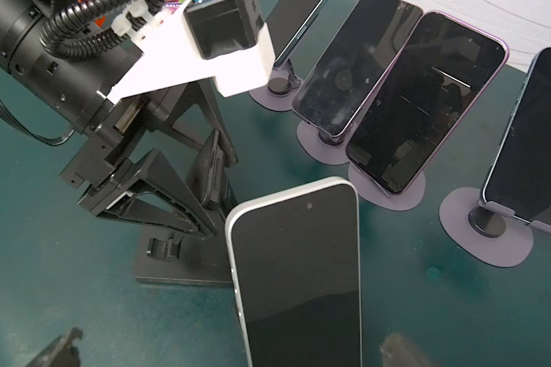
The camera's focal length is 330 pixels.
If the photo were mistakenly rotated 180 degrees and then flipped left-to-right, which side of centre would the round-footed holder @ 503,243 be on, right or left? right
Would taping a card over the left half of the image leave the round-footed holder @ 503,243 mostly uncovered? yes
